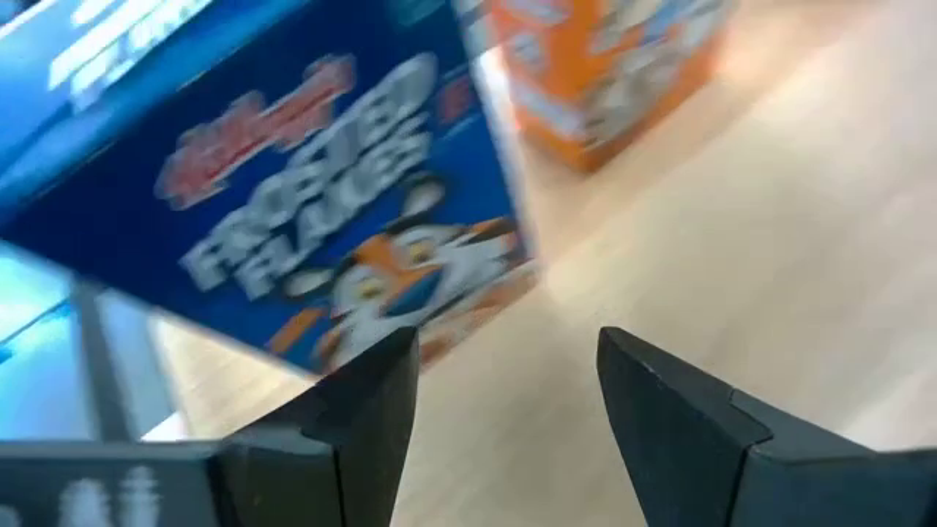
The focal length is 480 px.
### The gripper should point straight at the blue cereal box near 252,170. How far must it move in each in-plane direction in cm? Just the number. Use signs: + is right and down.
(-4.2, -4.5)

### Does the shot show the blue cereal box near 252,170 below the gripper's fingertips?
no

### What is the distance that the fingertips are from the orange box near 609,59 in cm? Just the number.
9.0

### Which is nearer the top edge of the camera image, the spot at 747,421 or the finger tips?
the finger tips

